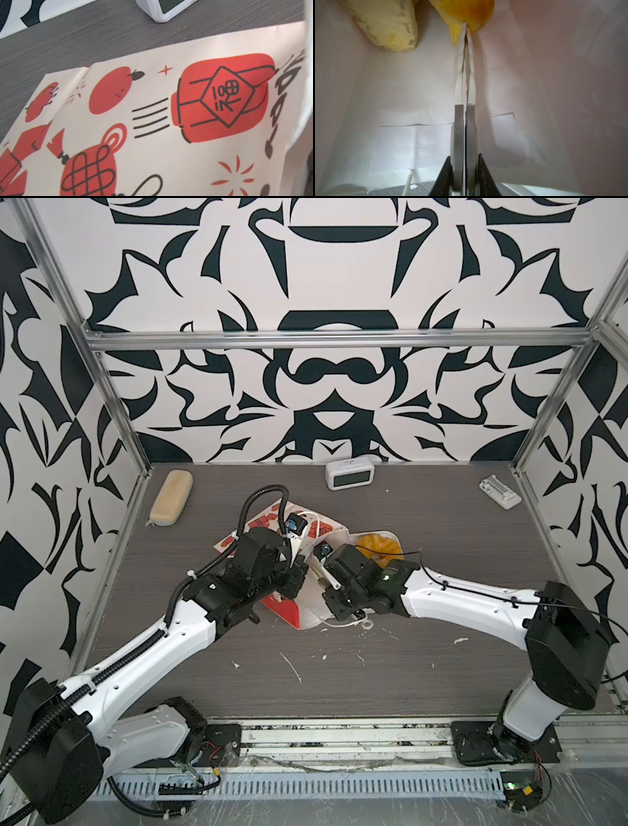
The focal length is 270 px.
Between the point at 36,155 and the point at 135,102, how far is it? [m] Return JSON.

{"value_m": 0.105}

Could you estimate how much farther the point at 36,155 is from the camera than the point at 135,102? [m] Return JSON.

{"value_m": 0.056}

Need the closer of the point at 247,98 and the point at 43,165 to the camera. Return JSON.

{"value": "point at 247,98"}

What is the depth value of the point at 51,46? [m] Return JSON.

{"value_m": 0.471}

